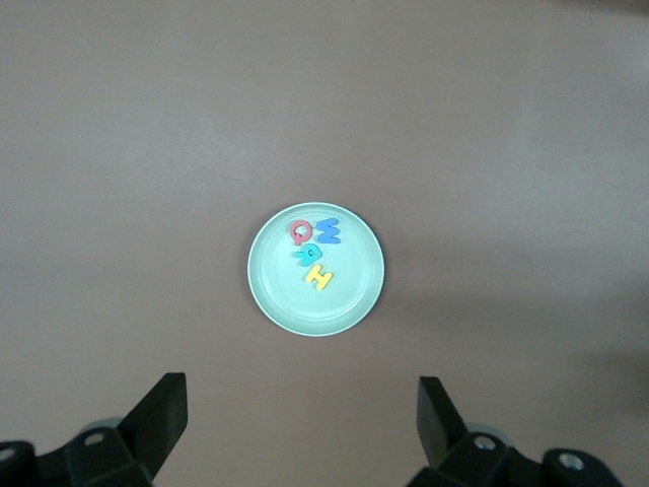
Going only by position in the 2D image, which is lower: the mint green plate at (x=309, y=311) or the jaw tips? the jaw tips
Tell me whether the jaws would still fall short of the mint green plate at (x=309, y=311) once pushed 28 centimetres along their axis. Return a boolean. true
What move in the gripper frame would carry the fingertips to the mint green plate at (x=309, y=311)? left 1.8 centimetres; down 7.5 centimetres; forward 43.6 centimetres
